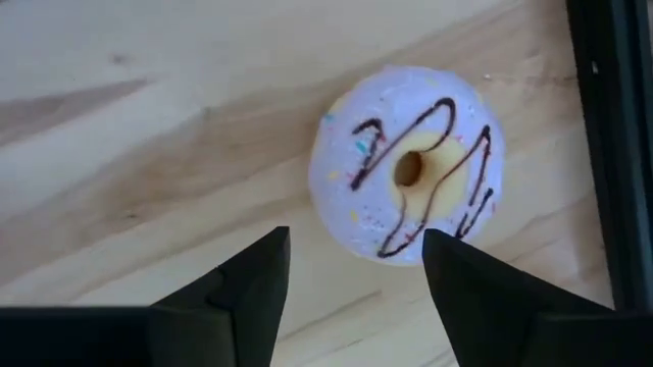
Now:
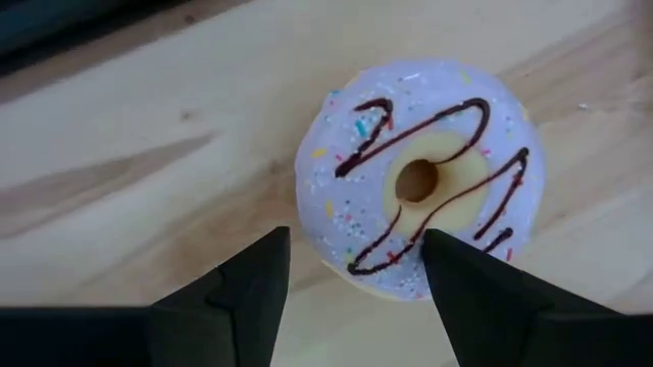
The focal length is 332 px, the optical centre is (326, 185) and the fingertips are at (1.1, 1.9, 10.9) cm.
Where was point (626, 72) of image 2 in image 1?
[522, 50]
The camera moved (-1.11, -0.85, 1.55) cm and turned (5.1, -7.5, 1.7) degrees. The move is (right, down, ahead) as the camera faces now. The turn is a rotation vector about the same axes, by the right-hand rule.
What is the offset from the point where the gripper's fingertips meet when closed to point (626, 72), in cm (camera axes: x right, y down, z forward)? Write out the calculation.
Same point in image 1: (522, 50)
Lens distortion: small
Without the rotation = (522, 50) rotated by (-5.1, 7.5, -1.7) degrees = (574, 66)
Parallax in x = 574 - 626 = -52 px
Pixels from centre = 574 - 326 = 248 px
Depth = (focal length * move right - pixels from centre * move ahead) / parallax = (332 * (-1.11) - 248 * 1.55) / (-52) = (-368.52 - 384.4) / (-52) = -752.92 / (-52) = 14.5 cm
Right of the camera ~ 13.3 cm
Down from the camera ~ -5.0 cm
From the fingertips = (right, down, depth) - fingertips = (13.3, -5.0, 14.5) - (1.1, 1.9, 10.9) = (12.2, -6.9, 3.6) cm
Between the fingers? no
